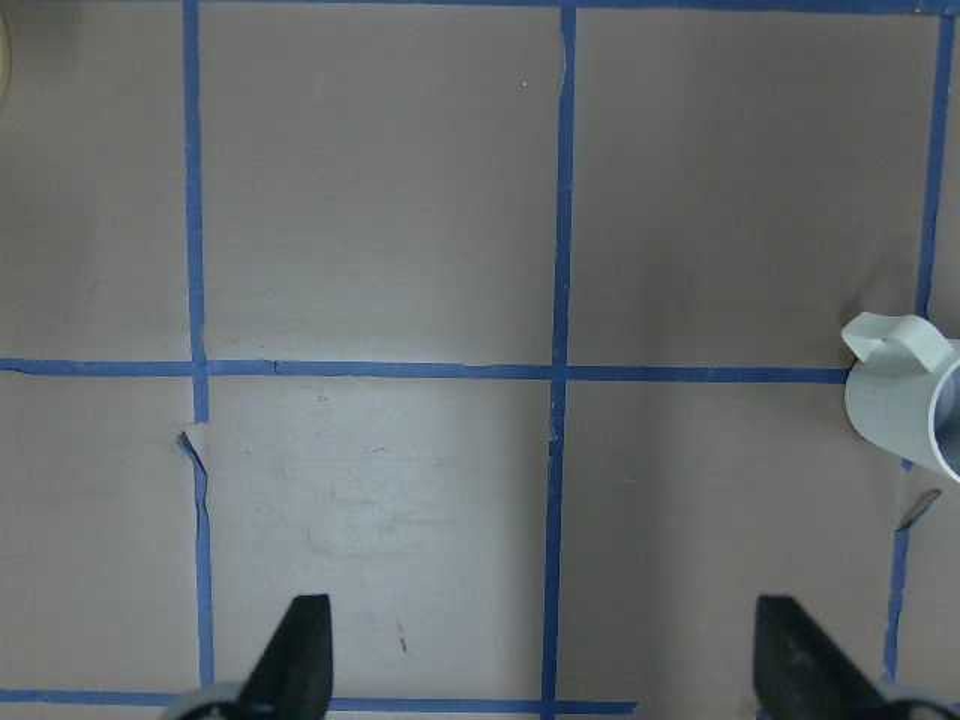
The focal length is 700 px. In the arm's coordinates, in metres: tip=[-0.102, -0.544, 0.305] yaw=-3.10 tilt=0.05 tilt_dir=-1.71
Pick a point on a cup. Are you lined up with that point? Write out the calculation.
Cup: at (906, 405)
Spot straight below the gripper: (502, 420)
Error right in the picture ~ 0.225 m
Error up in the picture ~ 0.015 m
Picture right, in the arm's axes = (cos(yaw), sin(yaw)) = (cos(-3.10), sin(-3.10)) = (-0.999, -0.042)
Picture up, in the arm's axes = (-sin(yaw), cos(yaw)) = (0.042, -0.999)
Move = error right * picture right + error up * picture up = 0.225 * (-0.999, -0.042) + 0.015 * (0.042, -0.999) = (-0.224, -0.024) m
Goal = tip + move = (-0.102, -0.544) + (-0.224, -0.024) = (-0.326, -0.568) m
Distance to move = sqrt((-0.224)**2 + (-0.024)**2) = 0.225 m
Lined up (within 0.02 m)? 0.225 >= 0.02, so no
